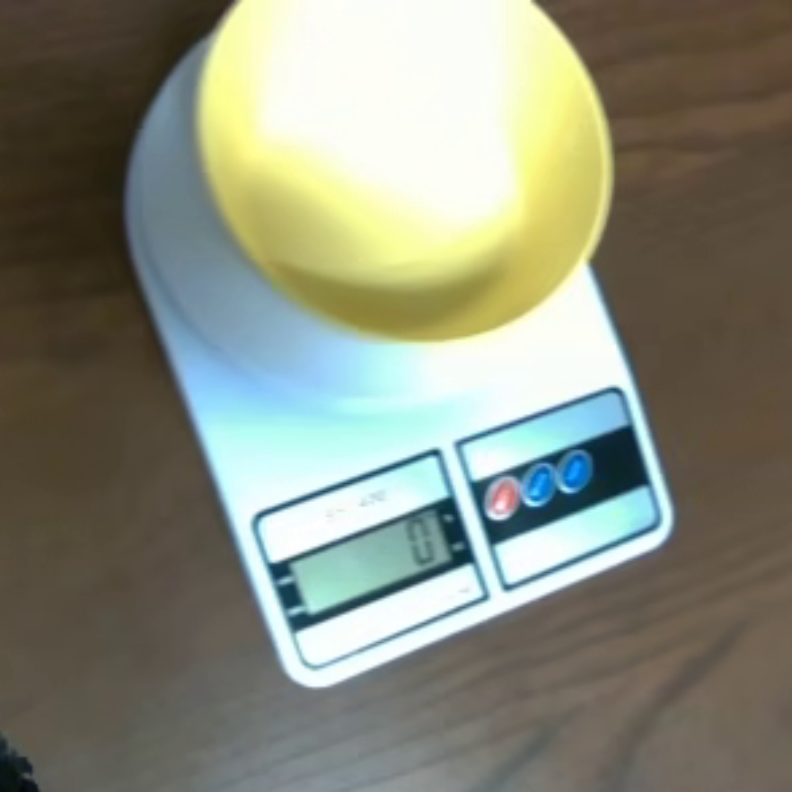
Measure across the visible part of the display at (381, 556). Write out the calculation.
Physical size ~ 5.2 cm
Edges: (301, 589), (443, 532)
Apparent size = sqrt((443 - 301)**2 + (589 - 532)**2) = 153 px
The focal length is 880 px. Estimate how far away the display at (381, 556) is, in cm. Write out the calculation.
Depth = focal length * physical size / apparent size = 880 * 5.2 / 153 = 29.9 cm
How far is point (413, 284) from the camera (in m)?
0.28
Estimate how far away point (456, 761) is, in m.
0.31
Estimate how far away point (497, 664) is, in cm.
32.0
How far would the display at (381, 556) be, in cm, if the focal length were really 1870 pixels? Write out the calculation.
Depth = focal length * physical size / apparent size = 1870 * 5.2 / 153 = 63.6 cm
